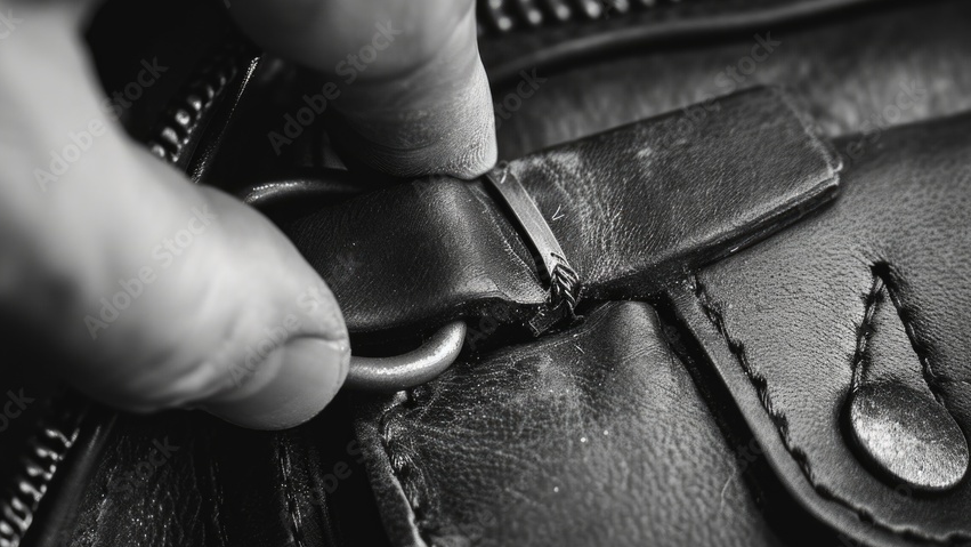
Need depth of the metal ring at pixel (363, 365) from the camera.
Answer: 14.3 centimetres
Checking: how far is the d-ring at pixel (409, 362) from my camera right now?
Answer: 14.4 centimetres
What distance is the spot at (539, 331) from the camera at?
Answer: 15.2 centimetres
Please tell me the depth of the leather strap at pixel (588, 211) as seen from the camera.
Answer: 15.8 centimetres
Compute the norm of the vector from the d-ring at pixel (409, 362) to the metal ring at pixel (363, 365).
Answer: 0.5 centimetres
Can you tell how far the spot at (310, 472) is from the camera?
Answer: 15.1 centimetres
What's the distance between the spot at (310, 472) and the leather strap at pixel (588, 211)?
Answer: 4.8 centimetres
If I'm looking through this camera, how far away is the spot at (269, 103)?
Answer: 16.8 centimetres
